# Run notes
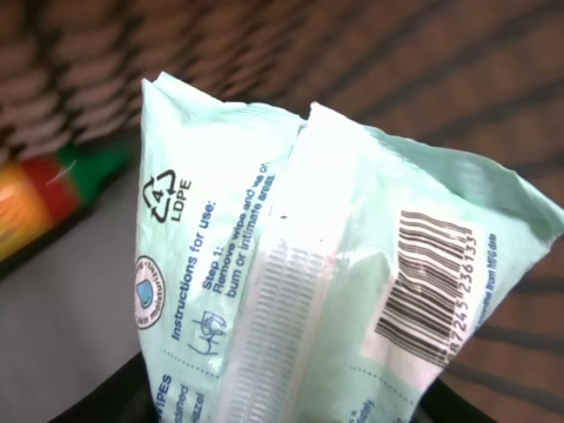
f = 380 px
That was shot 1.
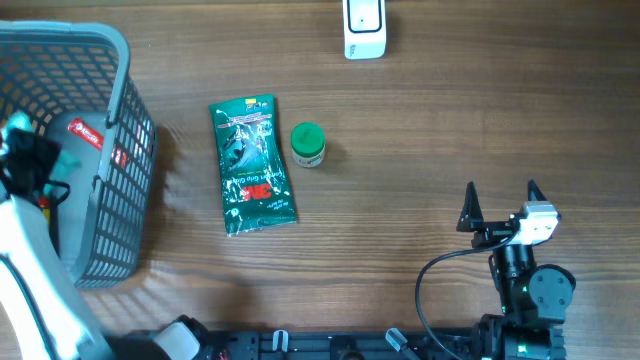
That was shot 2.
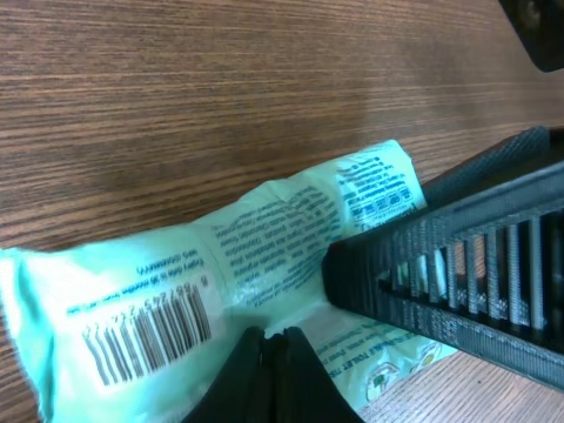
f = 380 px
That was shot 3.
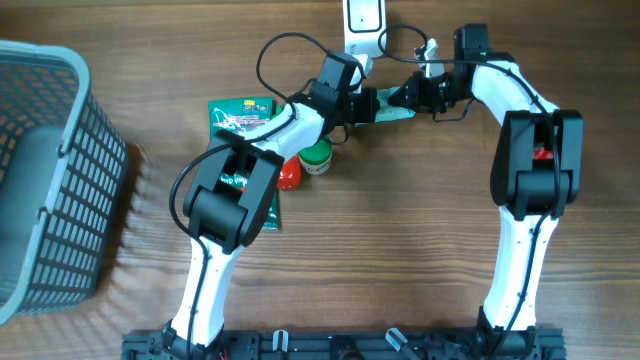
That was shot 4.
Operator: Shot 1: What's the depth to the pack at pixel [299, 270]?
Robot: 6.4 cm.
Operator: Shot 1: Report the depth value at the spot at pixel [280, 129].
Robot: 7.7 cm.
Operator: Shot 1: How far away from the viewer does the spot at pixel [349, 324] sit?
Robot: 6.5 cm.
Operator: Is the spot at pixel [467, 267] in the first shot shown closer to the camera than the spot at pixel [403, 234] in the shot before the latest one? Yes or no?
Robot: Yes.
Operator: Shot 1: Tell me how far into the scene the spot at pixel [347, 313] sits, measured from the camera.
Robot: 6.5 cm.
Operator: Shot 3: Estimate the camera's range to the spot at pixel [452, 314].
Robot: 9.4 cm.
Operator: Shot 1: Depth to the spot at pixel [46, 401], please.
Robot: 23.4 cm.
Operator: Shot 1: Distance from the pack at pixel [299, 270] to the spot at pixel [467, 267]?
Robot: 2.8 cm.
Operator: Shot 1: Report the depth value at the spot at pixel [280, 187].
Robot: 6.8 cm.
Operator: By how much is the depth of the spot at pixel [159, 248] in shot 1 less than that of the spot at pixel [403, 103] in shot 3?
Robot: 10.7 cm.
